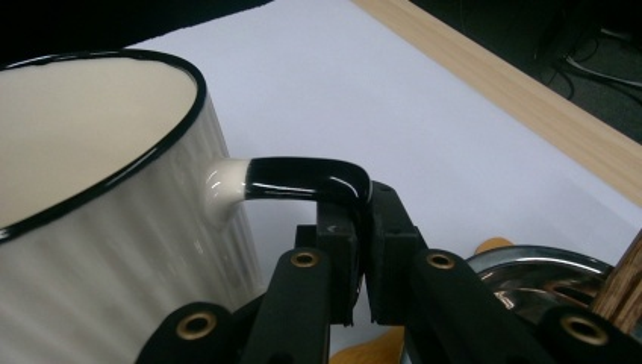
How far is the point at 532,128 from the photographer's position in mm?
297

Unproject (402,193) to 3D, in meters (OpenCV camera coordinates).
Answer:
(0.054, 0.008, 0.220)

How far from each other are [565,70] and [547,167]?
67.56 inches

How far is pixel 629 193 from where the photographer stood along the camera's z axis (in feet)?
0.855

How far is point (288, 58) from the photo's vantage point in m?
0.297

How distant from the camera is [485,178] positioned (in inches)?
9.13

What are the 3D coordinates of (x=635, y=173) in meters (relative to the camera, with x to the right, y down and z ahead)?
(0.262, -0.007, 0.273)

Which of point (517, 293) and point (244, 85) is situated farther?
point (244, 85)

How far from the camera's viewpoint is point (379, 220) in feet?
0.260

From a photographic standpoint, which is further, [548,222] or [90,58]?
[548,222]

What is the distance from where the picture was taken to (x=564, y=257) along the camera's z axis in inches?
5.61

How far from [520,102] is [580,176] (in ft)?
0.354

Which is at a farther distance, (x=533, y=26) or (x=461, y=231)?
(x=533, y=26)

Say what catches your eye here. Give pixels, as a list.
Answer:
- mug [97,220]

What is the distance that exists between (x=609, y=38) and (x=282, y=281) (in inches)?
94.19

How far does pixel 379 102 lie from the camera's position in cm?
27.1

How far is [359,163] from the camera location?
23.3cm

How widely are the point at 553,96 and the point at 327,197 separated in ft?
1.138
